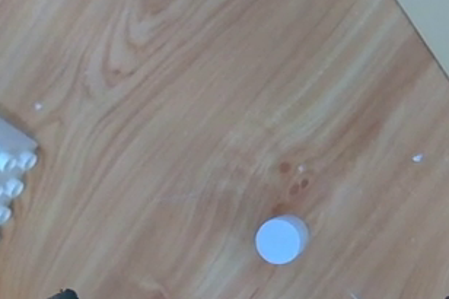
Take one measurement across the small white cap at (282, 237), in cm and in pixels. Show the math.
Real span ~ 2.3 cm
Opposite edges: (263, 257), (301, 219)
Span in the image = sqrt((301 - 263)**2 + (257 - 219)**2) = 54 px
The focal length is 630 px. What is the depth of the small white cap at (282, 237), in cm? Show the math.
Depth = focal length * real span / span in the image = 630 * 2.3 / 54 = 26.8 cm
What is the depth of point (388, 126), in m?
0.272
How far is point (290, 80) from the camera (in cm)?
27.9
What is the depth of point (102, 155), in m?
0.306
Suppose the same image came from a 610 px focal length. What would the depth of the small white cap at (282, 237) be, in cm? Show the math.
Depth = focal length * real span / span in the image = 610 * 2.3 / 54 = 26.0 cm
